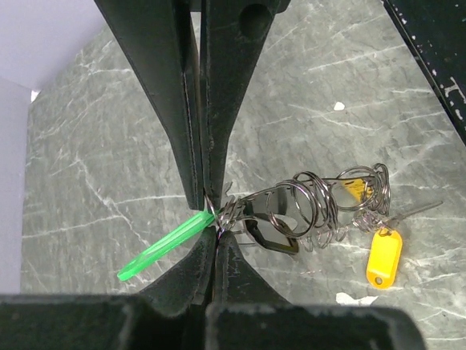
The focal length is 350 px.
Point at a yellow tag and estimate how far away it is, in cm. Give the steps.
Pixel: (387, 242)
Opposite edges: (378, 287), (390, 231)
Span in the image = sqrt((390 - 378)**2 + (287 - 231)**2) = 57 px
Physical span ~ 4.5 cm
Depth = focal length * physical span / span in the image = 350 * 4.5 / 57 = 27.6 cm
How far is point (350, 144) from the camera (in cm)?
31.3
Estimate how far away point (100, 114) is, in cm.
59.1
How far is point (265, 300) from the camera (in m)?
0.075
